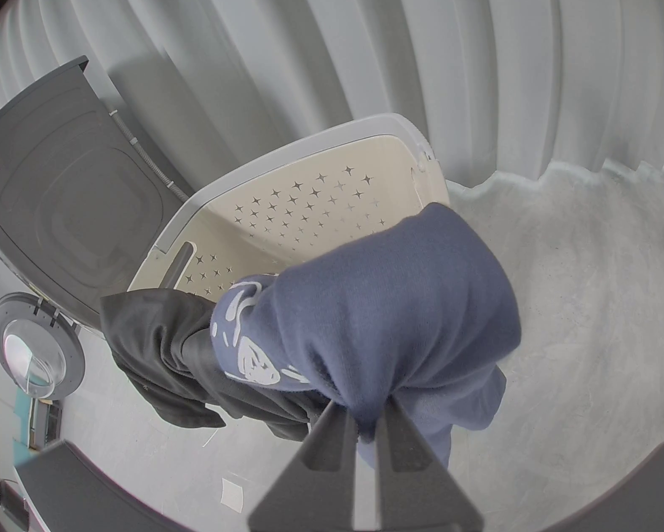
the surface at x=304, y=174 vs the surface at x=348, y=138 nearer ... surface at x=348, y=138
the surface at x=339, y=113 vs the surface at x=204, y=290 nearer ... surface at x=204, y=290
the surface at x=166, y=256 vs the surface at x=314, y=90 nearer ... surface at x=166, y=256
